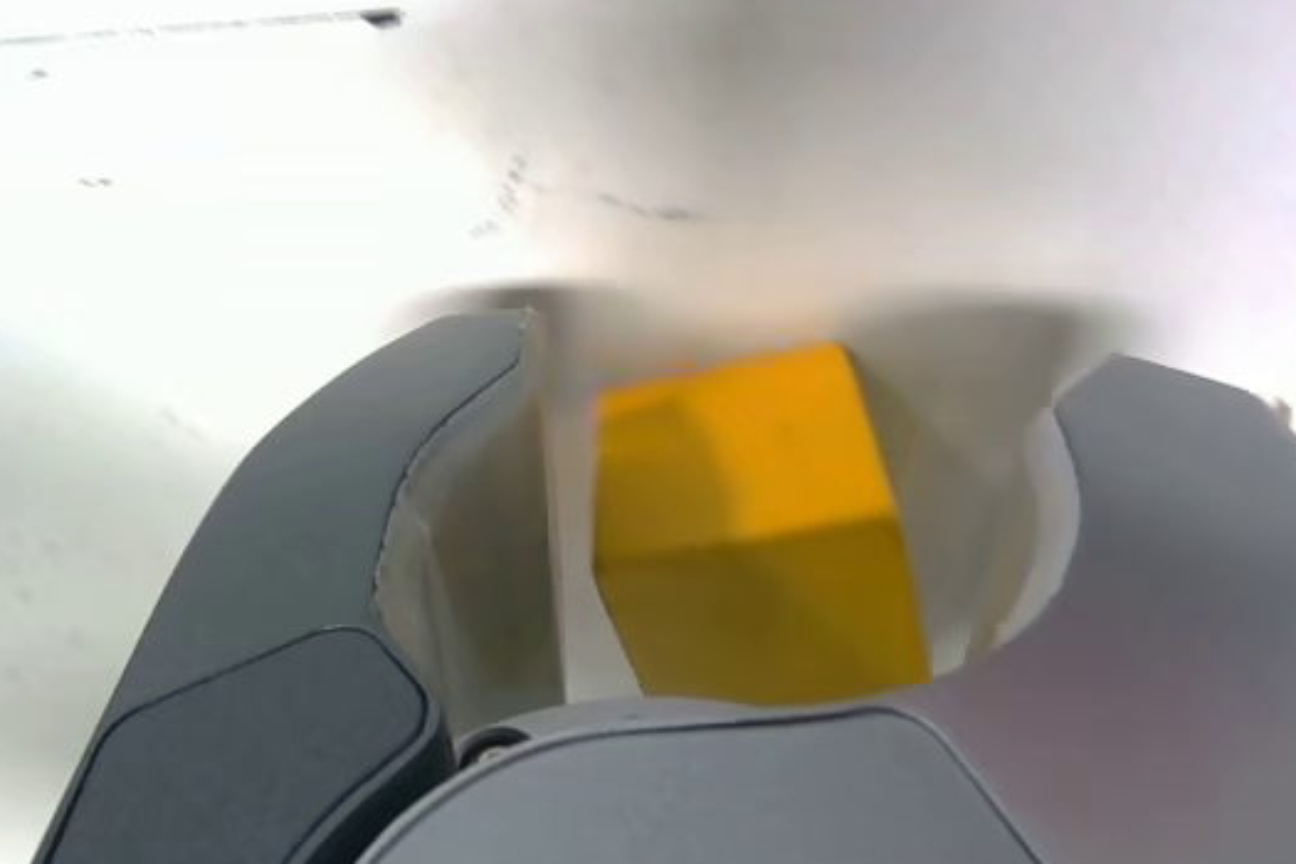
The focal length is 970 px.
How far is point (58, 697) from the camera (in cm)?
22.1
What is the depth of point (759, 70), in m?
0.126
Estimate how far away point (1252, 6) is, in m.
0.116
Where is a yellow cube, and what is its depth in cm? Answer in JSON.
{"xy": [749, 549], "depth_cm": 12.2}
